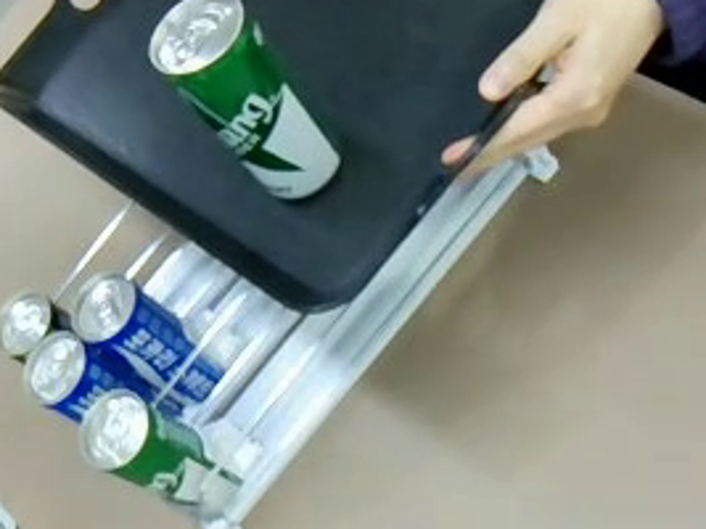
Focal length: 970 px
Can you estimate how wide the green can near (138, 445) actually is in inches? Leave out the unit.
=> 2
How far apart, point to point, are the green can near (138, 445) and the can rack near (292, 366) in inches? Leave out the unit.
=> 7
